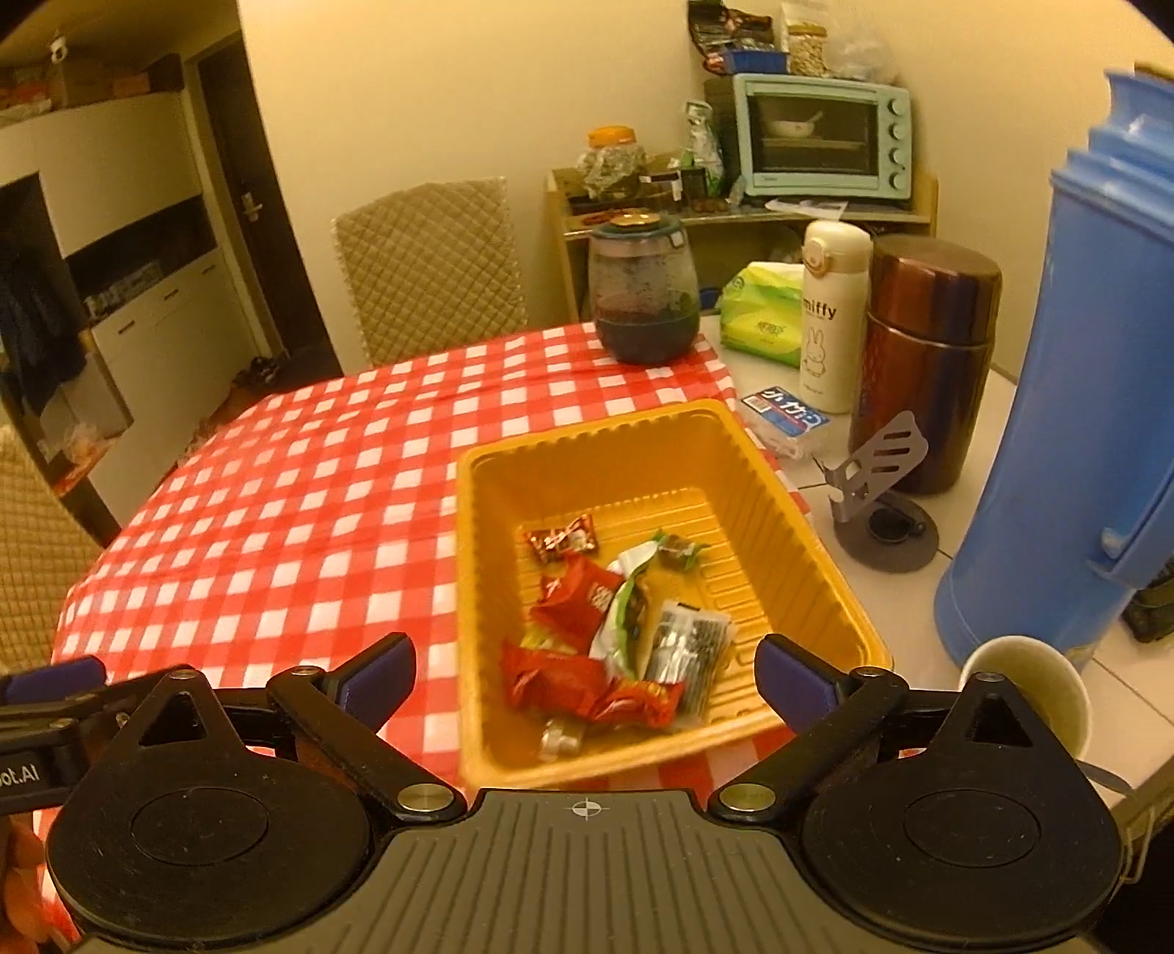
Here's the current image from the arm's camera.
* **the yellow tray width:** 21.2 cm
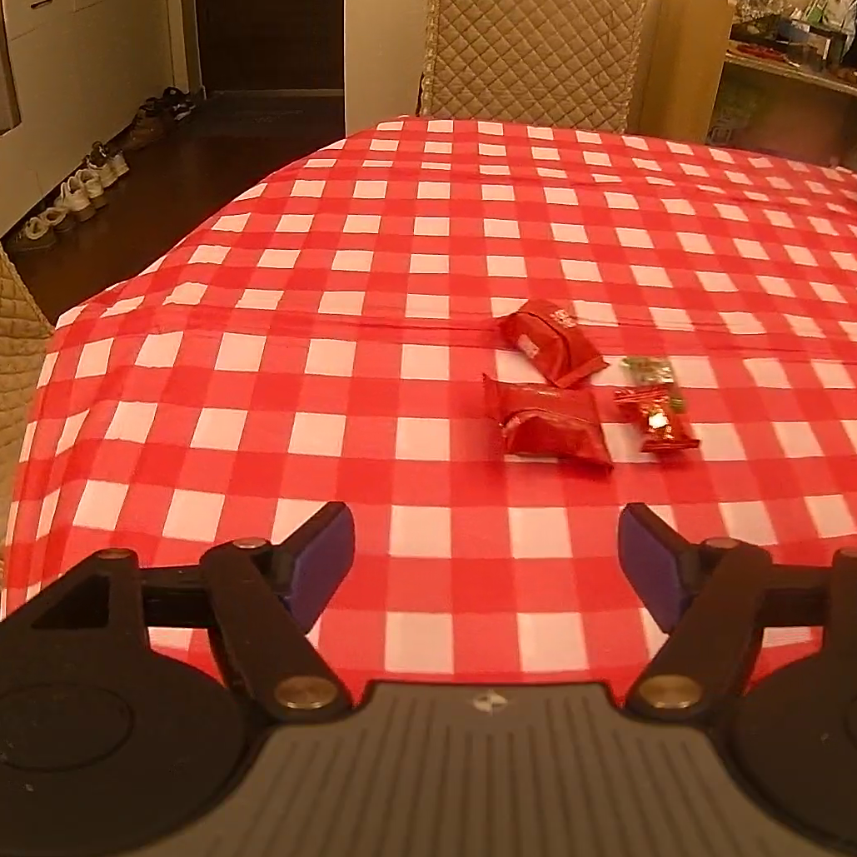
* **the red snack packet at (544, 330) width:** 3.4 cm
